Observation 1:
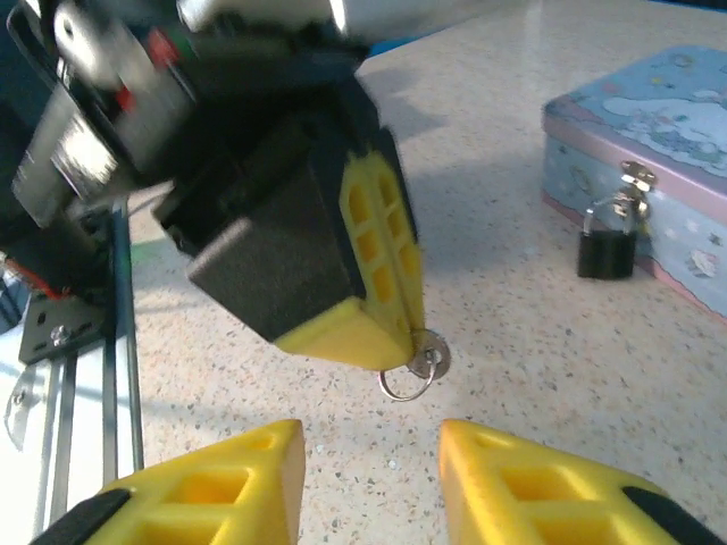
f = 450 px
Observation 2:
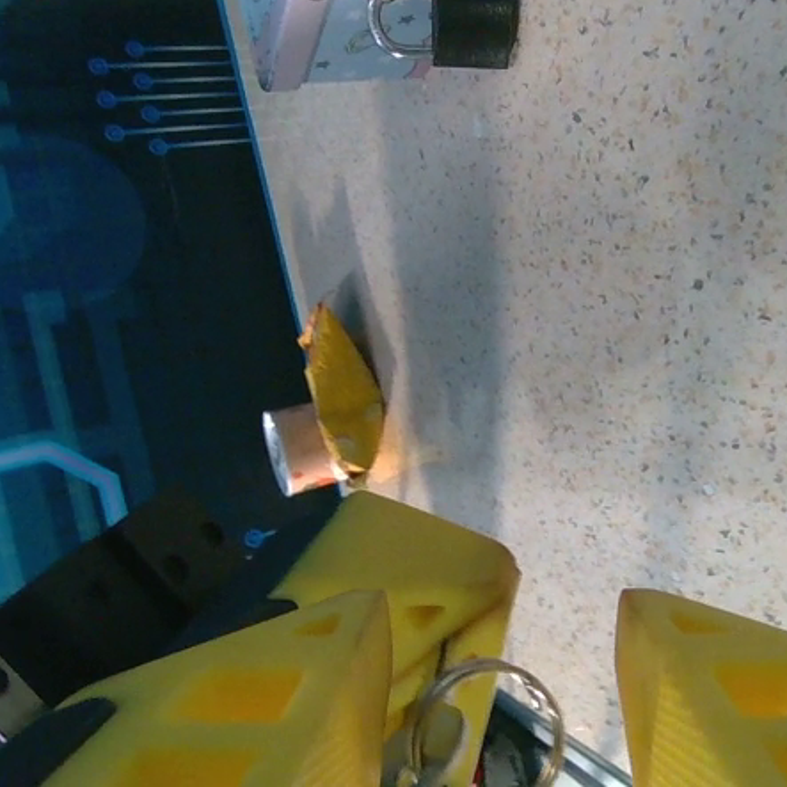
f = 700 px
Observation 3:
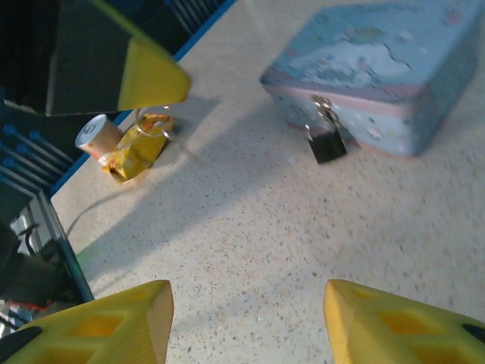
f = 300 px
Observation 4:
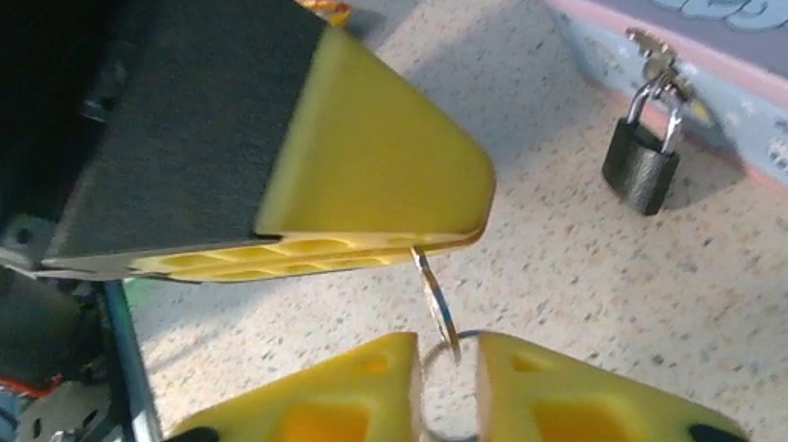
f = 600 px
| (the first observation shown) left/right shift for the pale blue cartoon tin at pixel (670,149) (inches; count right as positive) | +6.5 |
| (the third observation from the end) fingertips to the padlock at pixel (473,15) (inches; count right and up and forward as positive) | -0.4, +3.0, +7.9 |
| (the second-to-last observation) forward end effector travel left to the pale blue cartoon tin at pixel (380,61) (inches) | 8.2 |
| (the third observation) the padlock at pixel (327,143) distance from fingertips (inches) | 9.3 |
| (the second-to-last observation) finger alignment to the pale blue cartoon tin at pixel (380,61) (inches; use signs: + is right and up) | +4.6, +2.2 |
